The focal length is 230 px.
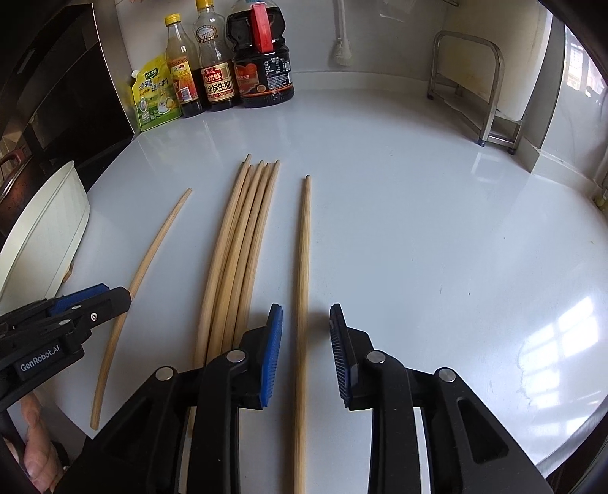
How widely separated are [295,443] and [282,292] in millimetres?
89

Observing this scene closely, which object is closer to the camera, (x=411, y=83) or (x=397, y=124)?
(x=397, y=124)

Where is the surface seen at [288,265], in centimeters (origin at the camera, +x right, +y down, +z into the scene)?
(-1.1, 0.4, 15.2)

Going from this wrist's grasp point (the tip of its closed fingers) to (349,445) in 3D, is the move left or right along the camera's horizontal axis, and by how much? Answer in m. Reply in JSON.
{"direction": "right", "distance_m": 0.021}

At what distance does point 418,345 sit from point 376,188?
0.133m

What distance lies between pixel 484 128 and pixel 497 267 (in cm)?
23.0

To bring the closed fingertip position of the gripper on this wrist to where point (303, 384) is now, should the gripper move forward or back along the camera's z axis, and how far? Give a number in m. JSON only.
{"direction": "back", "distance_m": 0.021}

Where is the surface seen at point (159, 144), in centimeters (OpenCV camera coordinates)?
(-25.8, -20.4, 31.6)

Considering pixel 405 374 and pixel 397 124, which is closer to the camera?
pixel 405 374

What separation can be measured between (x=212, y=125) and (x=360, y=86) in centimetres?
29.7

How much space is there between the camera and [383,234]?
160 millimetres

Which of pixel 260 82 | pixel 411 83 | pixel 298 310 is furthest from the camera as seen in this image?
pixel 411 83

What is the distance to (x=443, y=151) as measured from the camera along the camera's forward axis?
223mm

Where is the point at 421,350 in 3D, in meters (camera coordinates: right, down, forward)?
(0.065, 0.051, 0.112)

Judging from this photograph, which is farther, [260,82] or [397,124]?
[260,82]

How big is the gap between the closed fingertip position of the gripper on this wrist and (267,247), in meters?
0.062

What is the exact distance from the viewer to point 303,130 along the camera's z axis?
10.29 inches

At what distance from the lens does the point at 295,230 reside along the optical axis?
168 millimetres

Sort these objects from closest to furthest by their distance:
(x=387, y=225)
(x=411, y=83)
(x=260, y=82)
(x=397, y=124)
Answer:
1. (x=387, y=225)
2. (x=397, y=124)
3. (x=260, y=82)
4. (x=411, y=83)

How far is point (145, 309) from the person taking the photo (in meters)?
0.139

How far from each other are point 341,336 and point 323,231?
0.300ft

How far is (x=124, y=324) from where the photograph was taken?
13.3 centimetres

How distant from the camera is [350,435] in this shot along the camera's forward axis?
9.1 centimetres

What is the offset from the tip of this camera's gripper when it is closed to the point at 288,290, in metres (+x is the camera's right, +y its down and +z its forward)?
(-0.012, -0.018, 0.013)

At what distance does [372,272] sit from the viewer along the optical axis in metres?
0.143

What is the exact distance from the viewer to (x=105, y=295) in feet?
0.361

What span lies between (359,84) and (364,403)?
19.89 inches
